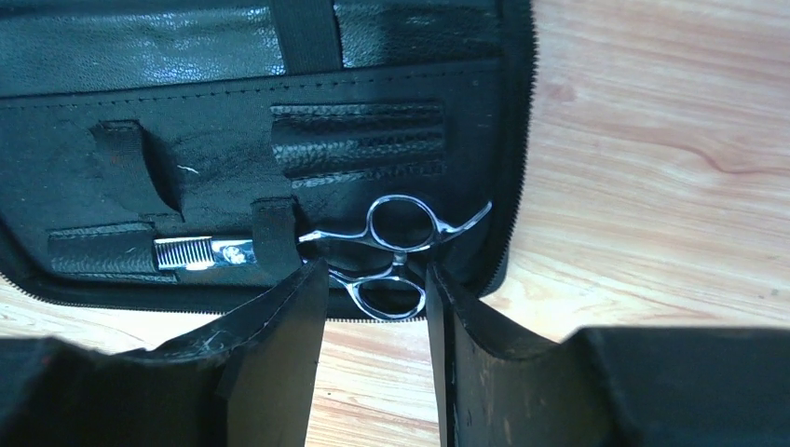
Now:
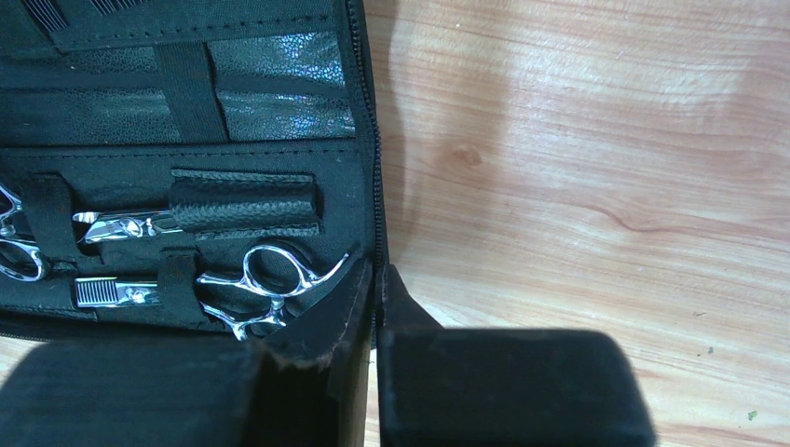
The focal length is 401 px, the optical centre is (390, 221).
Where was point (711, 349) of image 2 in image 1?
[775, 291]
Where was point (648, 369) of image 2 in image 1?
[707, 310]
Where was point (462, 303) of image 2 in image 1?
[530, 248]
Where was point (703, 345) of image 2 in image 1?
[768, 287]
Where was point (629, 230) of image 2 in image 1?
[720, 172]
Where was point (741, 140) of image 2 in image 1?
out of view
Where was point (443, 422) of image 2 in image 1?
on the gripper
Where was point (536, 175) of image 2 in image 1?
[632, 113]
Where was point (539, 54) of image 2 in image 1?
out of view
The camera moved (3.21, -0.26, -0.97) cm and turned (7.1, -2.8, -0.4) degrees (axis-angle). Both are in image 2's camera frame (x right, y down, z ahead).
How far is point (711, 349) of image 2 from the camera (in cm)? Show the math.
In image 1: (775, 291)
Lens distortion: small
Corrected for the turn = (775, 291) rotated by (-7.1, 2.8, 0.4) degrees = (827, 352)
Shift in x = 827 − 711 = 116 px
Pixels from centre = 827 − 390 = 437 px
Depth = (focal length × move right − pixels from centre × move ahead) ÷ shift = (401 × 3.21 − 437 × (-0.97)) ÷ 116 = (1287.21 − (-423.89)) ÷ 116 = 1711.1 ÷ 116 = 14.8 cm
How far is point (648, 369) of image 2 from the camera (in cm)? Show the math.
In image 1: (707, 310)
Lens distortion: small
Corrected for the turn = (707, 310) rotated by (-7.1, 2.8, 0.4) degrees = (752, 371)
Shift in x = 752 − 648 = 104 px
Pixels from centre = 752 − 390 = 362 px
Depth = (focal length × move right − pixels from centre × move ahead) ÷ shift = (401 × 3.21 − 362 × (-0.97)) ÷ 104 = (1287.21 − (-351.14)) ÷ 104 = 1638.35 ÷ 104 = 15.8 cm
